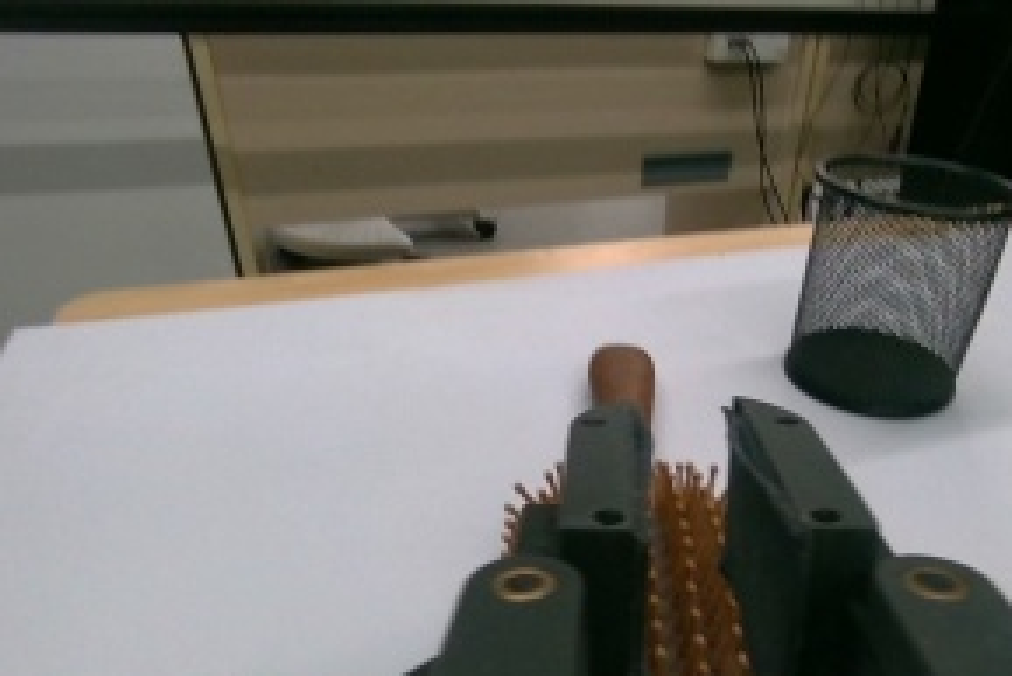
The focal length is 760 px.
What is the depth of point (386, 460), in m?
0.307
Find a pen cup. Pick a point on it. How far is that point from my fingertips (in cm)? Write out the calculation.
Where the fingertips would meet: pixel (668, 470), depth ≈ 11.4 cm
Pen cup: pixel (915, 218), depth ≈ 30.0 cm
Ahead = object depth − fingertip depth = 30.0 − 11.4 = 18.6 cm
Right of the fingertips ≈ 11.4 cm
Down from the fingertips ≈ -8.7 cm
Distance = √(ahead² + right² + down²) = √(18.6² + 11.4² + (-8.7)²) = 23.5 cm
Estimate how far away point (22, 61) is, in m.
1.109
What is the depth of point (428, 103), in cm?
136.8
